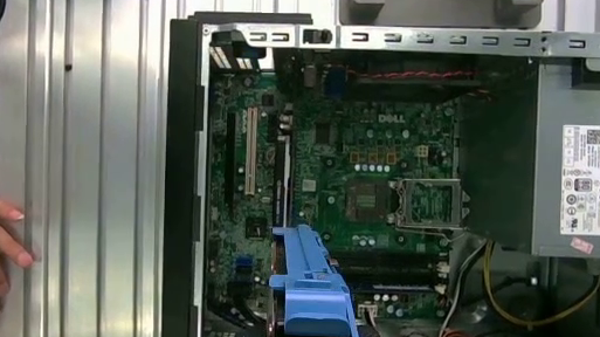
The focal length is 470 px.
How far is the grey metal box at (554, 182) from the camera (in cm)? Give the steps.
Physical size ≈ 13.5 cm
Edge pixels: (554, 64), (554, 255)
Size in pixels = 255 - 64 = 191 px
Distance from the camera = focal length * physical size / size in pixels = 470 * 13.5 / 191 = 33.2 cm
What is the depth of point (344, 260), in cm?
46.7
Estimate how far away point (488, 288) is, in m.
0.44
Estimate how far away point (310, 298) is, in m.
0.13
